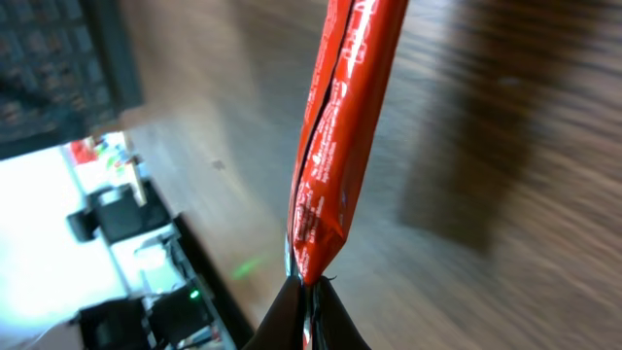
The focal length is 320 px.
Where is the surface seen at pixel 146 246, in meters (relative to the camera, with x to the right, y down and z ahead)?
(-1.434, 0.639, 2.781)

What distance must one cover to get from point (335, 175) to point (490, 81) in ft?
0.155

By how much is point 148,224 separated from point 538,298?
2.713 metres

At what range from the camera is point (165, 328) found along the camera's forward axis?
0.373m

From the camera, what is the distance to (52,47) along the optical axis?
356 mm

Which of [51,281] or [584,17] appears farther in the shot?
[51,281]

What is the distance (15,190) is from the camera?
2.122 meters

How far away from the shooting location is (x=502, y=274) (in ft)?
0.307

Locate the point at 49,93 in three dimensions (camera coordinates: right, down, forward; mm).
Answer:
(-306, -95, 369)

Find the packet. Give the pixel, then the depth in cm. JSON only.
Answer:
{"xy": [339, 136], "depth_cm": 6.9}

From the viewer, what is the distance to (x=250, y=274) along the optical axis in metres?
0.306

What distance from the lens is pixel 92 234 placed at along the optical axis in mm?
2441

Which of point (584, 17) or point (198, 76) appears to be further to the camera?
point (198, 76)

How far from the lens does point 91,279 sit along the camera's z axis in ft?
8.846

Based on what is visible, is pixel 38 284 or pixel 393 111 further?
pixel 38 284

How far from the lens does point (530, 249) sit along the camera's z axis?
8.5cm

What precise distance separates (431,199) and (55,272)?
10.731 ft

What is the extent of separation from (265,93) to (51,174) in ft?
8.816
